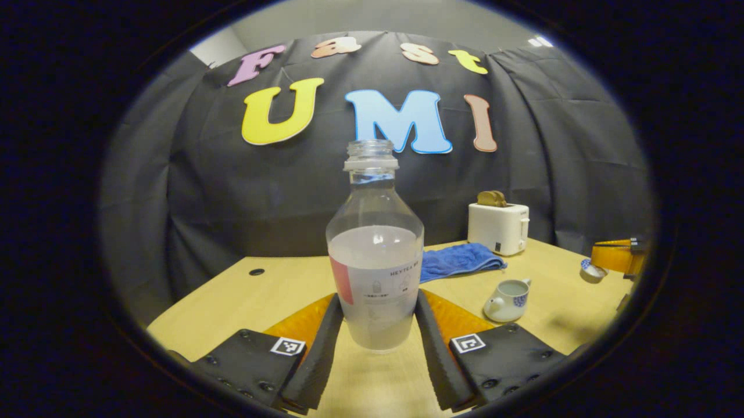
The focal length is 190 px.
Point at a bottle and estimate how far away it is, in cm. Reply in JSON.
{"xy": [375, 228], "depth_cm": 9.7}
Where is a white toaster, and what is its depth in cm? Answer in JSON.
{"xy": [497, 224], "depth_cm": 49.4}
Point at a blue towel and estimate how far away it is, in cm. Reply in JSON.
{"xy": [468, 257], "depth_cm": 47.2}
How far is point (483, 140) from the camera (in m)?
0.653
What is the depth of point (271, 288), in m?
0.406
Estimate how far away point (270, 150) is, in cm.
55.3
